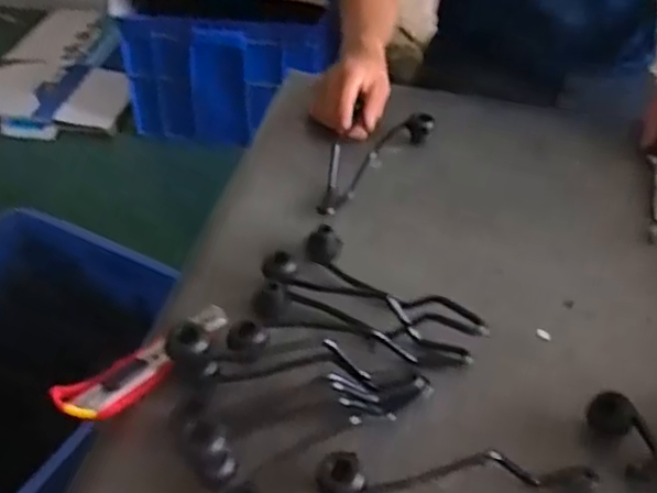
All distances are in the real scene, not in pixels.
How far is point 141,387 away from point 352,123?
0.395 metres

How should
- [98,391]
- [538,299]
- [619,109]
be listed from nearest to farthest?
1. [98,391]
2. [538,299]
3. [619,109]

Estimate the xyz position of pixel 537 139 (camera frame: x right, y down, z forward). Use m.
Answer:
(0.243, -0.125, 0.873)

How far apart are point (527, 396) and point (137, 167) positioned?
1.931m

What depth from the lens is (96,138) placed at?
2239mm

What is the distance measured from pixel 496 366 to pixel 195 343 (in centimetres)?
25.3

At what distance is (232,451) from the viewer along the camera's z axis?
0.523m

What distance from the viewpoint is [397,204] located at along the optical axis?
2.551ft

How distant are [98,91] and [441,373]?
1.819 meters

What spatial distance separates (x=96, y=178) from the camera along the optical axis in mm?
2264

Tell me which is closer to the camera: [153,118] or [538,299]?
[538,299]

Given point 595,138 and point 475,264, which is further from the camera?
point 595,138

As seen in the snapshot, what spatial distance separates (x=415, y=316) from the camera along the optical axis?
24.89 inches

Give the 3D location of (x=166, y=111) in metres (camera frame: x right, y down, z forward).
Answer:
(-0.456, -0.380, 2.074)

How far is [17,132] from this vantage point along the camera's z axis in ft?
6.928

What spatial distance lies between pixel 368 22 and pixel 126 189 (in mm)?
1541

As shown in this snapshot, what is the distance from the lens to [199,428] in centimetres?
50.5

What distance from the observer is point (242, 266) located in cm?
69.7

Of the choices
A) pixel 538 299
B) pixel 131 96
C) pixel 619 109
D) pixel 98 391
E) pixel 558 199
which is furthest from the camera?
pixel 131 96

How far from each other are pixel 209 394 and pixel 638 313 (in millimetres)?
389

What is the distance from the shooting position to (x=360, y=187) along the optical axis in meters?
0.785

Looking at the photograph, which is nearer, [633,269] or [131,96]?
[633,269]

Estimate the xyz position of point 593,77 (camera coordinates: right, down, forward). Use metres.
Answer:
(0.376, -0.240, 1.069)
